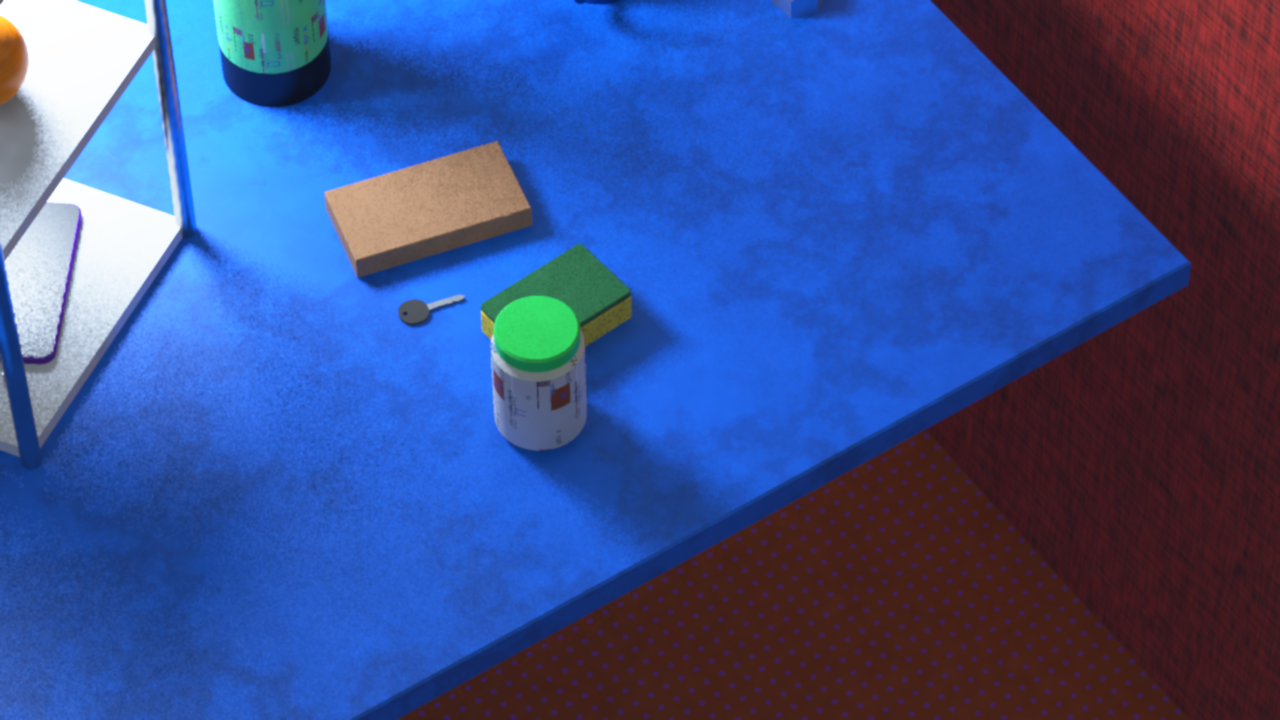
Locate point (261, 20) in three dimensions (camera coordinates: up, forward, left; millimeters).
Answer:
(266, 3420, 296)

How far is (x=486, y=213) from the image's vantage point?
3.397m

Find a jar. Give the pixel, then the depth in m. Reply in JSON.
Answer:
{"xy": [538, 373], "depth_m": 3.205}

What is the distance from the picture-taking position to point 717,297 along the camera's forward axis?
337.0 centimetres

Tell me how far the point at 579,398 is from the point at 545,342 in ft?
0.220

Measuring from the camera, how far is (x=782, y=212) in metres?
3.423

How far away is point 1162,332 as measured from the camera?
3910mm

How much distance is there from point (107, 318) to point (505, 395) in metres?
0.333

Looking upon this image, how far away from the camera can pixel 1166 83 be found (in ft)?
12.129

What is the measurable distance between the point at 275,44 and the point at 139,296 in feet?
0.768

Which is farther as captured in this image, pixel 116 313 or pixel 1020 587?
pixel 1020 587

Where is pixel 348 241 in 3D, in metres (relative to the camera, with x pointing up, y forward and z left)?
(0.092, 3.380, 0.226)

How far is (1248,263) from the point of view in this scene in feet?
12.192

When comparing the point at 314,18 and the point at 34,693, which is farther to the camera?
the point at 314,18

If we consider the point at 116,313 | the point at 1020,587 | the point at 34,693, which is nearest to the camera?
the point at 34,693

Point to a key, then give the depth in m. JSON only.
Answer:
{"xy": [422, 309], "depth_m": 3.361}

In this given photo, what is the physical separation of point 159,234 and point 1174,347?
3.260 ft

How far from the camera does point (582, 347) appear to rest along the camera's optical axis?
3223 mm

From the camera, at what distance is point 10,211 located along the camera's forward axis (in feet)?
10.259
